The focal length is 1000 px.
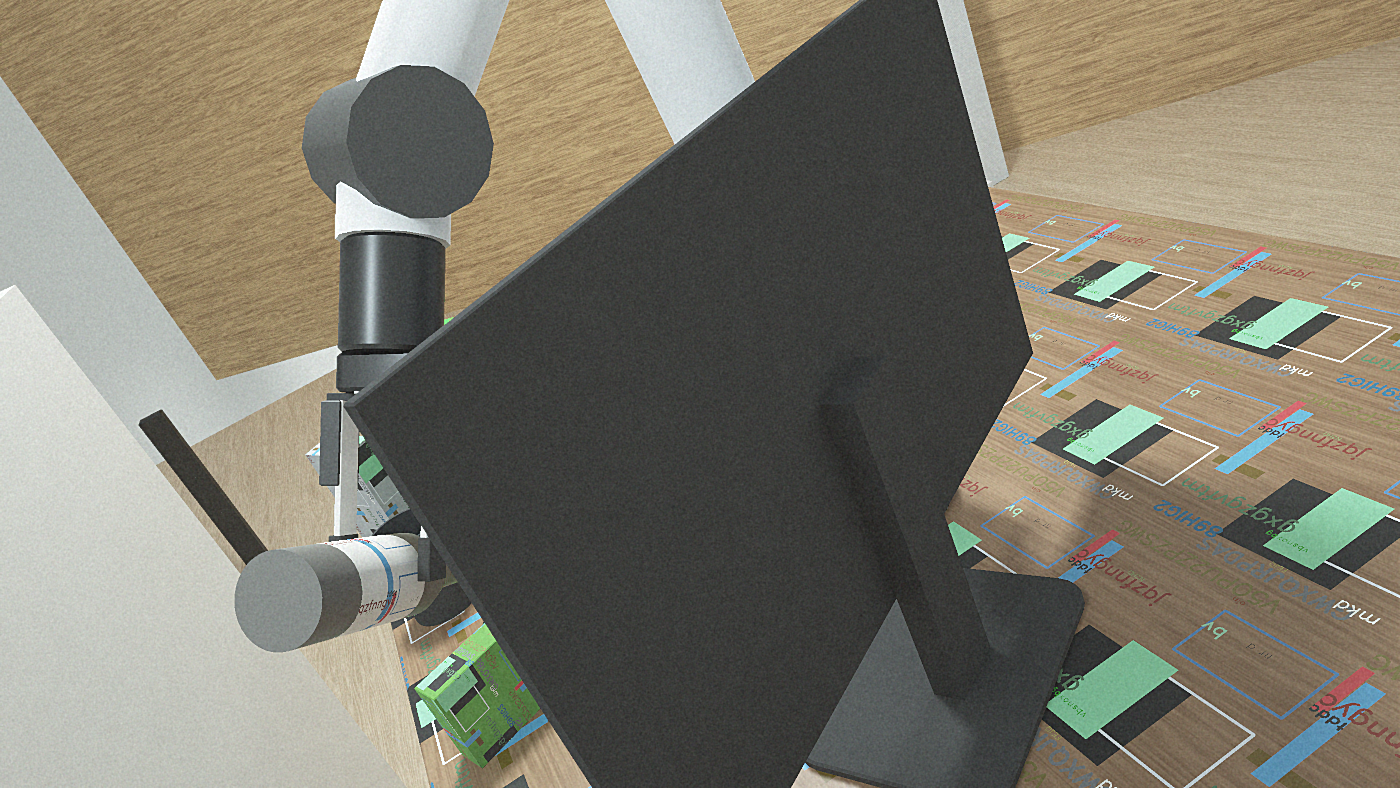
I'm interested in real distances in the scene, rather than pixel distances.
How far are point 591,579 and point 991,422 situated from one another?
0.47m

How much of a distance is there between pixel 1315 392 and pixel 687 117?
0.61 meters

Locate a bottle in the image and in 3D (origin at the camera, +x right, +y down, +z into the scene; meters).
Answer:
[331,590], at (-0.217, 0.116, 0.588)

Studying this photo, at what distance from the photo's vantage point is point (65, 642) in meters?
0.96

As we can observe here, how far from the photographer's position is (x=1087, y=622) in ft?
2.53

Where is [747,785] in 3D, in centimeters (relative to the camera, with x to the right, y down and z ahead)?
(2.7, 22.6, 57.7)

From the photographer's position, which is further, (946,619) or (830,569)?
(946,619)

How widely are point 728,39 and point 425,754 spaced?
2.276 ft

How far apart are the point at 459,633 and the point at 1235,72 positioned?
402.2 centimetres

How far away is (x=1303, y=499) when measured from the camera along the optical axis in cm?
79.1

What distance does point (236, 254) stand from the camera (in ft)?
18.46

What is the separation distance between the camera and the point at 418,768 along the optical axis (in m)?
2.39

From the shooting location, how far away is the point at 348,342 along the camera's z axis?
67.8 cm

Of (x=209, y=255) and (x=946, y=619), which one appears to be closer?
(x=946, y=619)

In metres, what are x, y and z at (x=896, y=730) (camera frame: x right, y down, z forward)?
(0.146, 0.250, 0.741)

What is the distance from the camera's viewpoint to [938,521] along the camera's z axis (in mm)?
709

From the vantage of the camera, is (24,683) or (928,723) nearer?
(928,723)

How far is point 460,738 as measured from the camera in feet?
2.88
